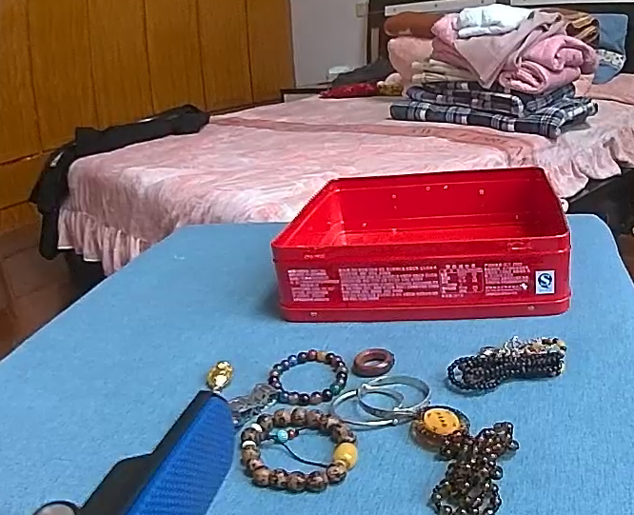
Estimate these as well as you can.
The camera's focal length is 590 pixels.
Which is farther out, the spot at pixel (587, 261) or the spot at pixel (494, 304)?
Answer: The spot at pixel (587, 261), I'd say.
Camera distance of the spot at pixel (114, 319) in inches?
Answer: Close to 21.6 inches.
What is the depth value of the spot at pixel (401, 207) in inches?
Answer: Its depth is about 26.0 inches.
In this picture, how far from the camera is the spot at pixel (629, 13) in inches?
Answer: Maybe 82.1 inches.
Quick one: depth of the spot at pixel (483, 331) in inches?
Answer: Estimated at 16.9 inches.
